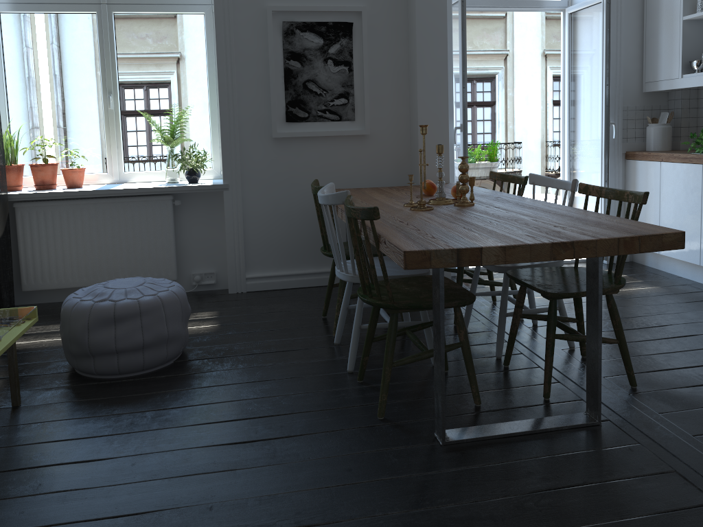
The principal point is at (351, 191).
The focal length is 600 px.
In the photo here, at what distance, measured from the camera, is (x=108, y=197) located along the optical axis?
13.6 feet

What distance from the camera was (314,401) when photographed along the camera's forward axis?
97.7 inches

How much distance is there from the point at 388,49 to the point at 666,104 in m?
2.29

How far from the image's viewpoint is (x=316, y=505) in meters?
1.79

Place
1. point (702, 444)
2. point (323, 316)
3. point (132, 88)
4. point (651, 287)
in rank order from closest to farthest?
point (702, 444) < point (323, 316) < point (651, 287) < point (132, 88)

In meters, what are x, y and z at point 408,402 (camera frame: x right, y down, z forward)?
(0.23, 0.86, 2.45)

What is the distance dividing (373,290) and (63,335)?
1493mm

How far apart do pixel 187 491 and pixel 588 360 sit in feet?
4.84

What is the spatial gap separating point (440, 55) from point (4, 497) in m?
3.41

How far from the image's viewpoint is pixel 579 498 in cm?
179

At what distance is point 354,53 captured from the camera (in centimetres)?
425

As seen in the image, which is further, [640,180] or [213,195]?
[640,180]

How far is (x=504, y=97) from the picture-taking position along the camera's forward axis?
13.3 m

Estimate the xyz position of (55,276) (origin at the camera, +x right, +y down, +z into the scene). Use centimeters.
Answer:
(-198, 57, 404)

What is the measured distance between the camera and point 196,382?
2714 millimetres

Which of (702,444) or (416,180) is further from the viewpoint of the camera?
(416,180)

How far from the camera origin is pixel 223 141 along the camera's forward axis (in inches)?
162

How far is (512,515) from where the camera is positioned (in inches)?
67.7

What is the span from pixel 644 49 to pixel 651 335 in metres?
2.46

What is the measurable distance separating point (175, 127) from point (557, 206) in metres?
2.75

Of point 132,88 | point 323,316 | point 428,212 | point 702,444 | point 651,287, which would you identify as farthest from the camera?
point 132,88

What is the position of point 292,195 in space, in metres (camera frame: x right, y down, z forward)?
(-0.42, 0.03, 4.26)

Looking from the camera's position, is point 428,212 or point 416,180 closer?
point 428,212
